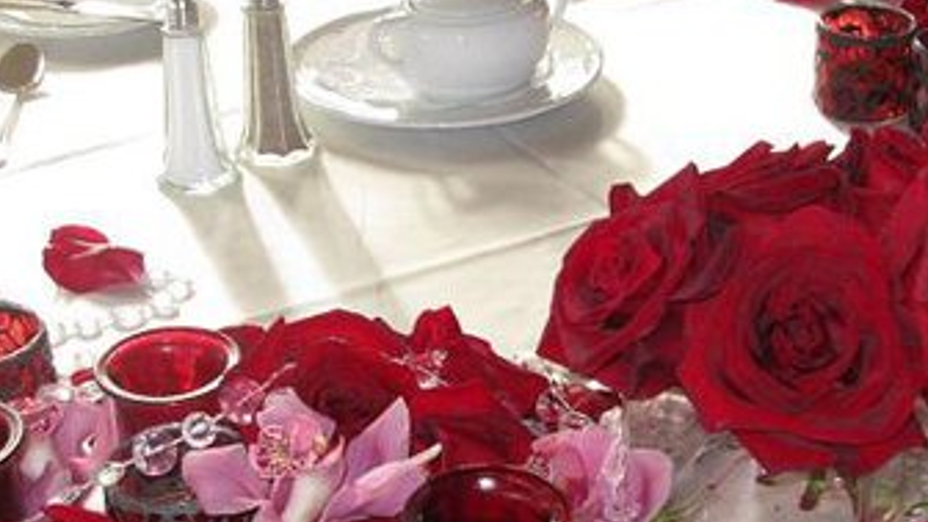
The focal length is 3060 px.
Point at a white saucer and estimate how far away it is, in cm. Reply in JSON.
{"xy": [401, 106], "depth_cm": 191.6}
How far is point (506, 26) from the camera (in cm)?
189.6
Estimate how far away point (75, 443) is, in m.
1.532
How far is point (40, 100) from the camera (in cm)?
196.2
